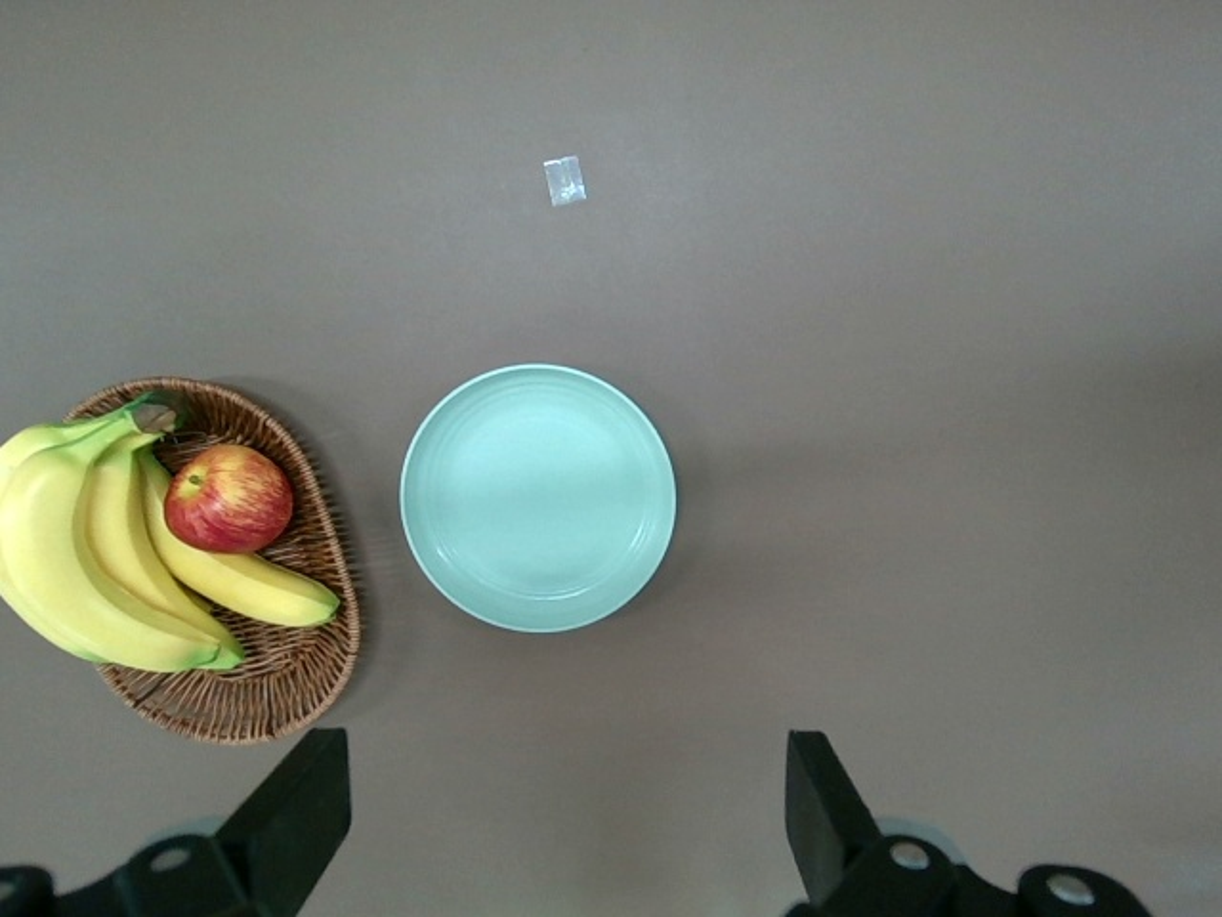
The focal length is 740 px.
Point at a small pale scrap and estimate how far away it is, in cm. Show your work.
Position in the image: (566, 182)
Opposite edges: (559, 158), (570, 203)
Apparent span = √((570 - 559)² + (203 - 158)²) = 46 px
Actual span ≈ 3.1 cm
Depth = focal length · actual span / apparent span = 740 · 3.1 / 46 = 49.9 cm
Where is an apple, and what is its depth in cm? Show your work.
Position in the image: (231, 495)
Opposite edges: (213, 551), (248, 448)
Apparent span = √((248 - 213)² + (551 - 448)²) = 109 px
Actual span ≈ 7.1 cm
Depth = focal length · actual span / apparent span = 740 · 7.1 / 109 = 48.2 cm
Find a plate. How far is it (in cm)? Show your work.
Position in the image: (537, 491)
Opposite edges: (401, 498), (674, 498)
Apparent span = 674 - 401 = 273 px
Actual span ≈ 19.5 cm
Depth = focal length · actual span / apparent span = 740 · 19.5 / 273 = 52.9 cm
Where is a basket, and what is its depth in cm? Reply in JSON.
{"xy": [294, 673], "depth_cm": 56.4}
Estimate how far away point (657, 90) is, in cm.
49.8
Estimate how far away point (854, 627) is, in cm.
57.7
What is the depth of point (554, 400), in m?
0.53
